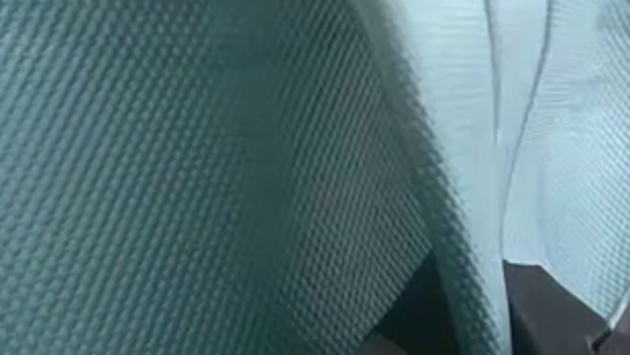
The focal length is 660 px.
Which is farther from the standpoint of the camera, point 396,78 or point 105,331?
point 105,331

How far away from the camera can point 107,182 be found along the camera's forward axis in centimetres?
10.6

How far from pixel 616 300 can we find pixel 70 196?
0.118m

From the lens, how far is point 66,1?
0.103m

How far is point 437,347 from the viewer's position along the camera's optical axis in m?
0.070

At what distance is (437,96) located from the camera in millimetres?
76

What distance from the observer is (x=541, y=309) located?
0.255 ft

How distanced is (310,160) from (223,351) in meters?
0.035

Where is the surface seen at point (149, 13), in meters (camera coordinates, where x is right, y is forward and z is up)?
(-0.025, 0.107, 0.026)

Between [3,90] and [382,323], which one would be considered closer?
[382,323]

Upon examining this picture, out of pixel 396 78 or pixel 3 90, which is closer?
pixel 396 78

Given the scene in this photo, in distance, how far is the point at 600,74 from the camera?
0.146m

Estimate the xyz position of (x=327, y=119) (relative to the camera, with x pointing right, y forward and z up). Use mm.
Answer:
(3, 116, 10)

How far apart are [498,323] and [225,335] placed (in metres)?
0.053

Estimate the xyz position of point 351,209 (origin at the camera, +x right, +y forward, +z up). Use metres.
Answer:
(0.007, 0.117, -0.005)

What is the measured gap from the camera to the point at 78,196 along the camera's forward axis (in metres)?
0.105

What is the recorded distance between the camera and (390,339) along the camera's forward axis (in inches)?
2.83

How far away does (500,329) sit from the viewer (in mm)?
74

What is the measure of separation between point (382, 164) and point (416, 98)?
0.142ft

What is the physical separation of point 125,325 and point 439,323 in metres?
0.053
